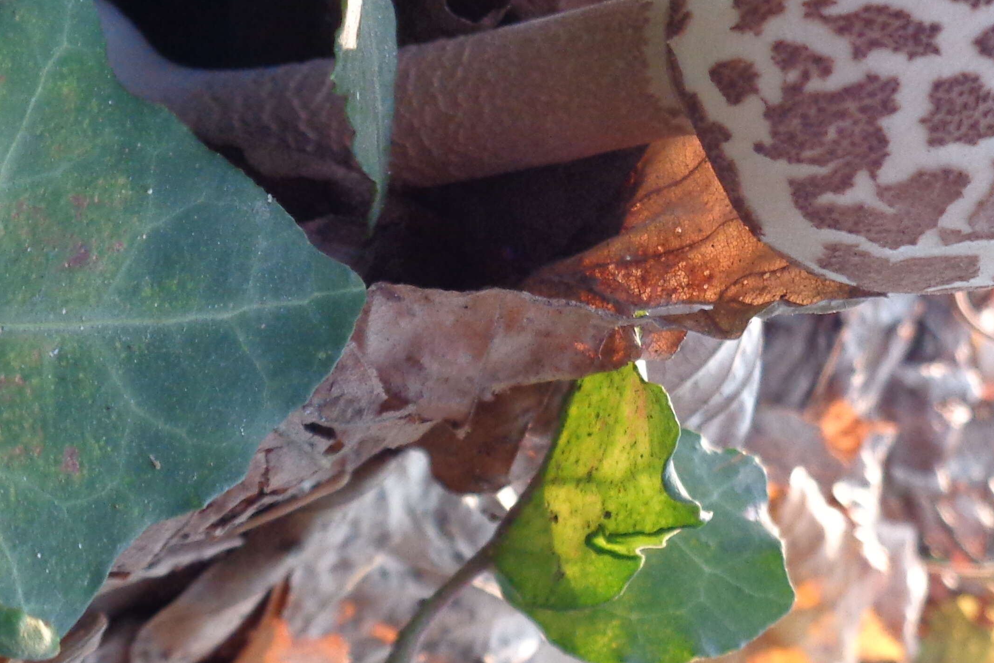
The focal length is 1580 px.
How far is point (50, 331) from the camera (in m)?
0.133
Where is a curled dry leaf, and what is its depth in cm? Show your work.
Pixel: (401, 399)
Endpoints: (116, 568), (715, 186)
Size in the image = √((715 - 116)² + (568 - 186)²) = 710 px
True size ≈ 7.3 cm
Depth = focal length × true size / size in the image = 1580 × 7.3 / 710 = 16.2 cm
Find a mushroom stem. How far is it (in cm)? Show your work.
Pixel: (444, 94)
Endpoints: (125, 84), (671, 89)
Size in the image = √((671 - 125)² + (89 - 84)²) = 546 px
True size ≈ 6.4 cm
Depth = focal length × true size / size in the image = 1580 × 6.4 / 546 = 18.5 cm
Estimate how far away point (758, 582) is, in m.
0.177
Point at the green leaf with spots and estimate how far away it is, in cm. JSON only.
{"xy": [65, 329], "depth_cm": 13.4}
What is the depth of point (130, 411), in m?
0.135
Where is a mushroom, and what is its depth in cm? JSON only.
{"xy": [865, 24], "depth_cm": 15.2}
